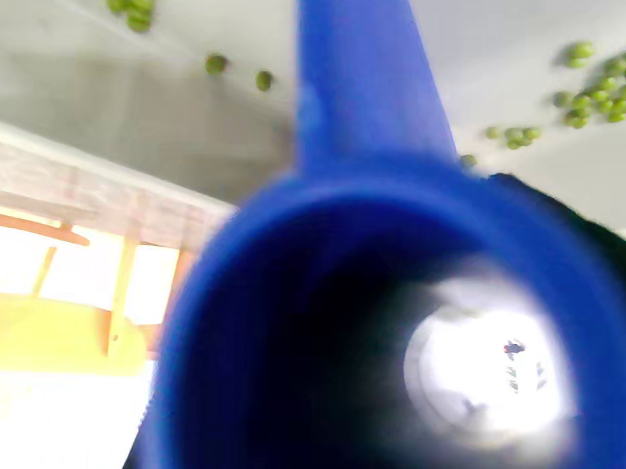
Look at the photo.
Out of the surface at column 625, row 34 and the beans located at column 602, row 100, the one further from the camera is the beans located at column 602, row 100.
The depth of the surface at column 169, row 108 is 121 millimeters.
Of the surface at column 78, row 298 and the surface at column 106, row 164, the camera is closer to the surface at column 106, row 164.
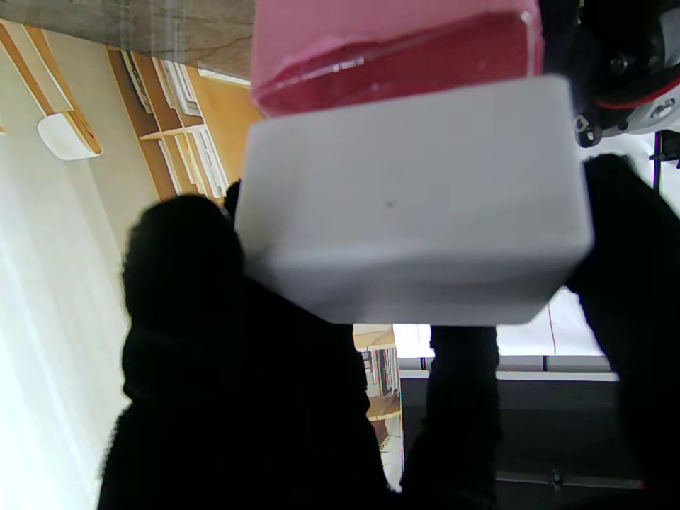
Out of the surface at column 12, row 365 and the white container located at column 411, row 213, the one further from the camera is the surface at column 12, row 365.
The depth of the surface at column 80, row 383 is 348 millimeters.
Of the surface at column 46, row 227 and the surface at column 528, row 265, the camera is closer to the surface at column 528, row 265.
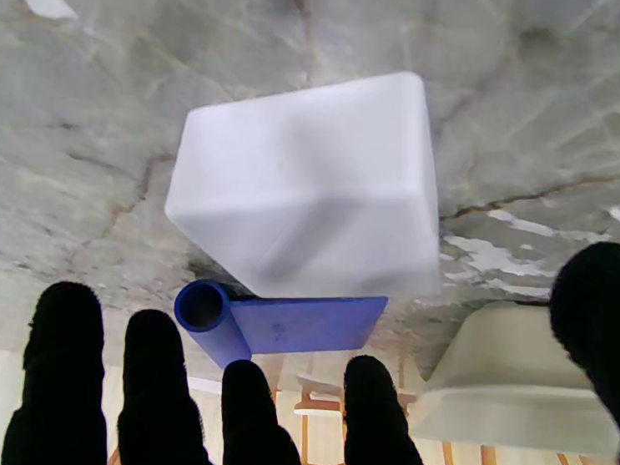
Out of the scraper located at column 284, row 326 and the surface at column 610, row 28, the one further from the camera is the scraper located at column 284, row 326.
The depth of the surface at column 568, row 110 is 101 millimeters.
Of the surface at column 37, row 224 and the surface at column 229, row 156, the camera is closer to the surface at column 229, row 156.
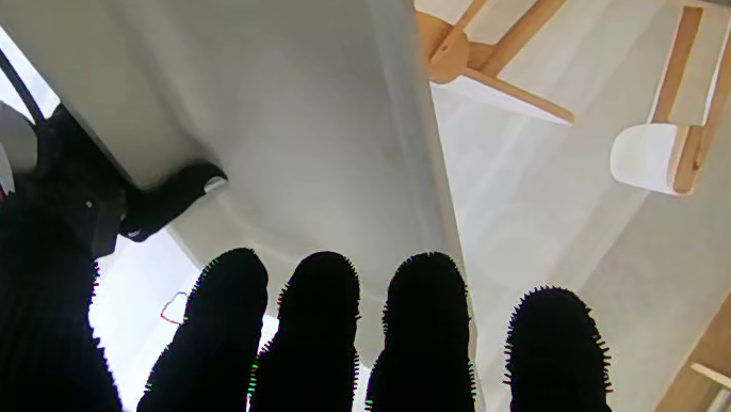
The depth of the surface at column 440, row 14 is 511 millimeters.
Of the surface at column 658, row 30 and the surface at column 719, row 328, the camera is closer to the surface at column 719, row 328.
